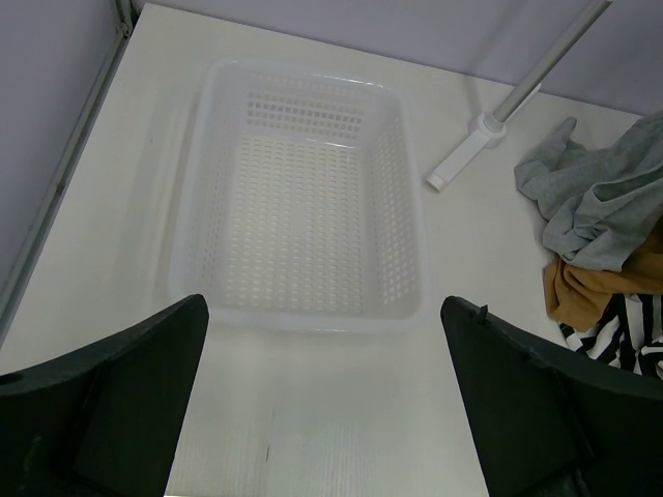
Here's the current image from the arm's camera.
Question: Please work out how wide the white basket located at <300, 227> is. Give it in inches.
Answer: 10.4 in

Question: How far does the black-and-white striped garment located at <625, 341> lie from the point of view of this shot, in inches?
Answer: 21.0 in

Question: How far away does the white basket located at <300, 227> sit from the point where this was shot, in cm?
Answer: 54.2 cm

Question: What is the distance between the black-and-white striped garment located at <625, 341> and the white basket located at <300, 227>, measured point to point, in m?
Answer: 0.459 m

